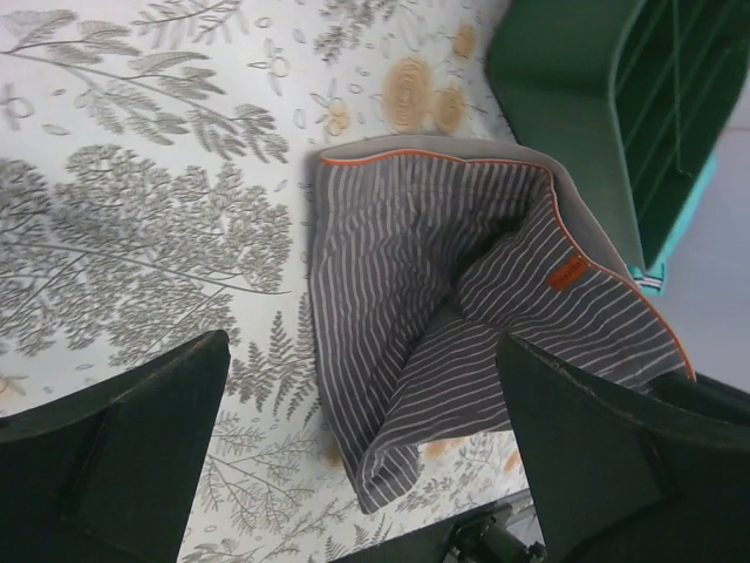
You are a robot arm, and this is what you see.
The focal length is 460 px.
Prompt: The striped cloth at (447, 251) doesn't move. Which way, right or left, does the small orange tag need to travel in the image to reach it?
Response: Left.

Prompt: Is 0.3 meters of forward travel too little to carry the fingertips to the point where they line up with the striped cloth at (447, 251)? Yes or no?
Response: No.

